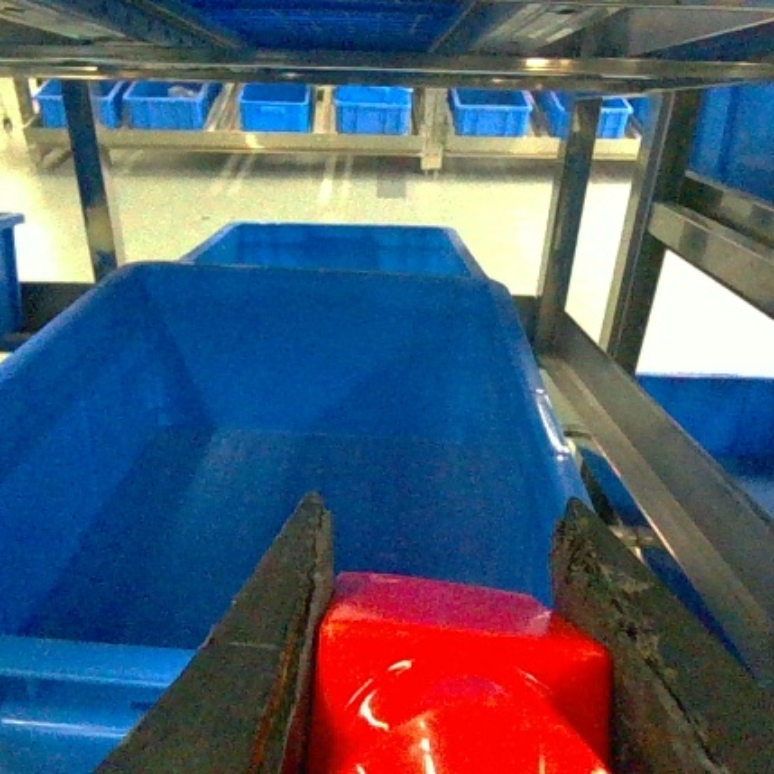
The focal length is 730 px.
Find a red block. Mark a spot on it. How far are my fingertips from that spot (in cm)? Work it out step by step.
Where the fingertips would meet: at (434, 522), depth ≈ 10.1 cm
Red block: at (442, 679), depth ≈ 7.2 cm
Forward = object depth - fingertip depth = 7.2 - 10.1 = -2.9 cm
Right of the fingertips ≈ -0.2 cm
Down from the fingertips ≈ 0.9 cm
Distance = √(forward² + right² + down²) = √((-2.9)² + (-0.2)² + 0.9²) = 3.0 cm
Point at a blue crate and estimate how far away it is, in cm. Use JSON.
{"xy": [91, 453], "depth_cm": 53.2}
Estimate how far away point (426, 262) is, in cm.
106.4
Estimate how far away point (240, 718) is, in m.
0.063
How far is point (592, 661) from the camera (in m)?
0.078
